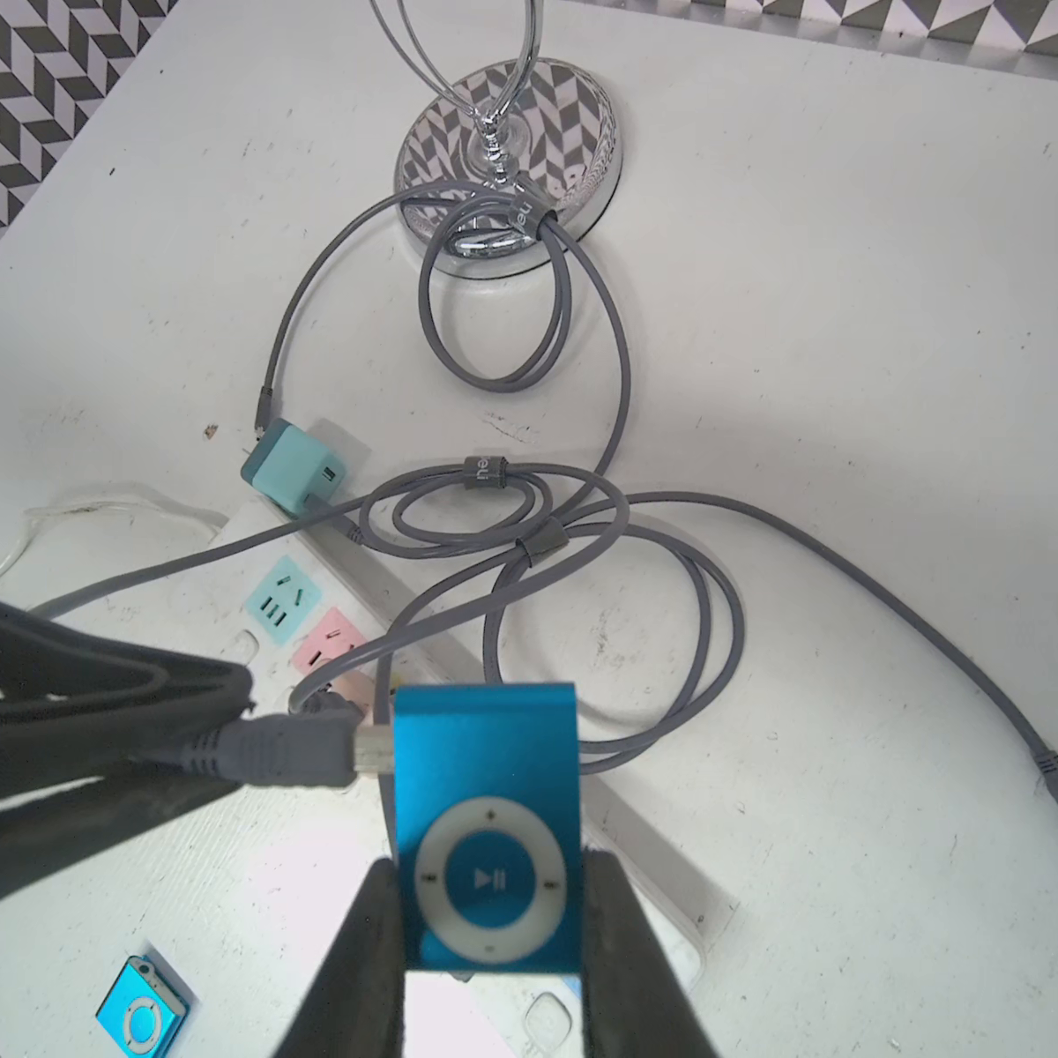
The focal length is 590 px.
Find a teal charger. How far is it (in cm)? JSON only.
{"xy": [296, 466], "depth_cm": 33.4}
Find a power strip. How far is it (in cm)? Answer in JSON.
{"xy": [264, 584], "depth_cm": 31.5}
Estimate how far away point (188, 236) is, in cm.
45.5
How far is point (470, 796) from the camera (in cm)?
9.5
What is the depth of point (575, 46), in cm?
41.4
